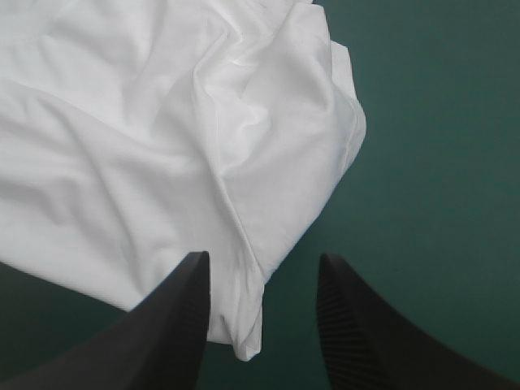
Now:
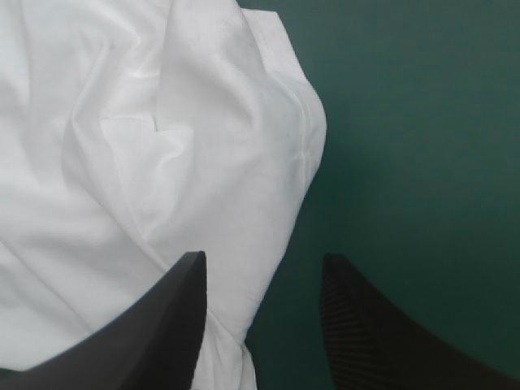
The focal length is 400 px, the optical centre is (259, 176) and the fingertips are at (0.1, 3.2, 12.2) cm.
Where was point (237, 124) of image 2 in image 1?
[313, 106]
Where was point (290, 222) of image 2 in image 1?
[329, 191]
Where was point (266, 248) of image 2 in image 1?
[309, 205]
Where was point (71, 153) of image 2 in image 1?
[183, 99]
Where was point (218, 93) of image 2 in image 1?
[305, 83]
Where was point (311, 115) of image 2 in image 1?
[359, 121]
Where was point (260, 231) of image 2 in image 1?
[307, 190]
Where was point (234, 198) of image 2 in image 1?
[297, 159]
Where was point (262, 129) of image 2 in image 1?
[332, 113]
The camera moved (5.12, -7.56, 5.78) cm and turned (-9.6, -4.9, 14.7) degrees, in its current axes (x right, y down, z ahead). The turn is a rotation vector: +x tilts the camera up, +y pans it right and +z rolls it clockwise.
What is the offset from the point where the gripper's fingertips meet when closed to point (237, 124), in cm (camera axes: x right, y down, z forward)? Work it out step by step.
Same point in image 1: (313, 106)
Lens distortion: small
Without the rotation = (313, 106) rotated by (9.6, 4.9, -14.7) degrees = (322, 16)
Disparity in y = 16 - 124 = -108 px
Pixels from centre = 16 - 176 = -160 px
Depth = (focal length * move down - pixels from centre * move ahead) / disparity = (400 * (-7.56) - (-160) * 5.78) / (-108) = (-3024 - (-924.8)) / (-108) = -2099.2 / (-108) = 19.4 cm
Right of the camera = (x - centre x) * depth / focal length = (237 - 259) * 19.4 / 400 = -1.1 cm
Down from the camera = (y - centre y) * depth / focal length = (124 - 176) * 19.4 / 400 = -2.5 cm
From the fingertips = (right, down, depth) - fingertips = (-1.1, -2.5, 19.4) - (0.1, 3.2, 12.2) = (-1.2, -5.7, 7.2) cm
Would closing now pinch that exact spot? no
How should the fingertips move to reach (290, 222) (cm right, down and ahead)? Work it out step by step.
Same point in image 1: (329, 191)
Lens distortion: small
Without the rotation = (329, 191) rotated by (9.6, 4.9, -14.7) degrees = (358, 101)
Disparity in y = 101 - 222 = -121 px
Pixels from centre = 101 - 176 = -75 px
Depth = (focal length * move down - pixels from centre * move ahead) / disparity = (400 * (-7.56) - (-75) * 5.78) / (-121) = (-3024 - (-433.5)) / (-121) = -2590.5 / (-121) = 21.4 cm
Right of the camera = (x - centre x) * depth / focal length = (290 - 259) * 21.4 / 400 = 1.7 cm
Down from the camera = (y - centre y) * depth / focal length = (222 - 176) * 21.4 / 400 = 2.5 cm
From the fingertips = (right, down, depth) - fingertips = (1.7, 2.5, 21.4) - (0.1, 3.2, 12.2) = (1.6, -0.7, 9.2) cm
Would closing now pinch that exact spot? no
